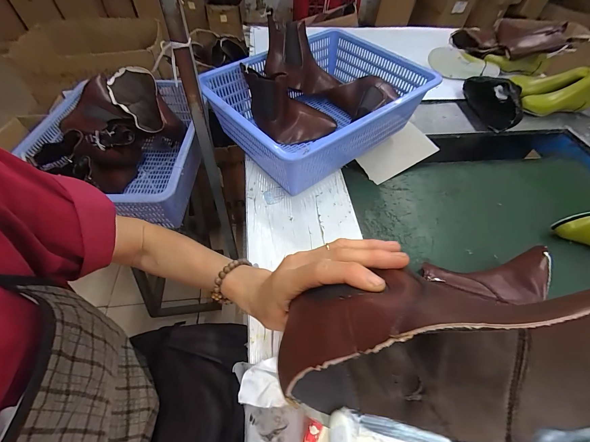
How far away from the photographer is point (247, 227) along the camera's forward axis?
0.546m

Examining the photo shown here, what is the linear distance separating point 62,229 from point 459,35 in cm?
134.9

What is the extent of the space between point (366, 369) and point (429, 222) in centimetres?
50.7

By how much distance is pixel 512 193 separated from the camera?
2.203 feet

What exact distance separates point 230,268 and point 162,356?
20.4cm

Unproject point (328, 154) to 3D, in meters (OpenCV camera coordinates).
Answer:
(0.068, -0.134, 0.533)

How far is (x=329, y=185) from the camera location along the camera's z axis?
611mm

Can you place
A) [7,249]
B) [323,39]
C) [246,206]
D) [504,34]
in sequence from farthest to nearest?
[504,34], [323,39], [246,206], [7,249]

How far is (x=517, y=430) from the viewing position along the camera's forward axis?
0.170 m

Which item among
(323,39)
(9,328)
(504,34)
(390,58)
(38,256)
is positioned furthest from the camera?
(504,34)

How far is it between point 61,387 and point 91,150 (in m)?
0.587

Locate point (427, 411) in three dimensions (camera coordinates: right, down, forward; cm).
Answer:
(9.4, 13.6, 18.7)

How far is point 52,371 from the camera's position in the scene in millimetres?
172

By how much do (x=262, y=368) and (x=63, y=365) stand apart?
24.5 cm

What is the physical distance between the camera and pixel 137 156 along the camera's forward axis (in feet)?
2.446

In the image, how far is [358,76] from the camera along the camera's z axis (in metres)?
0.783

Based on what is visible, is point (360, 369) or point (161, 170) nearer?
point (360, 369)

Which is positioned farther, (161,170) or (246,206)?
(161,170)

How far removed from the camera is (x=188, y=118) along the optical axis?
2.686 feet

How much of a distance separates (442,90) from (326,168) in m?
0.631

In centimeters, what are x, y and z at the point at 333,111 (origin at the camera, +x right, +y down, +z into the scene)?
(11.6, -32.6, 78.1)

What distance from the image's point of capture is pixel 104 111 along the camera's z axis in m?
0.683

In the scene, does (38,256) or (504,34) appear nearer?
(38,256)
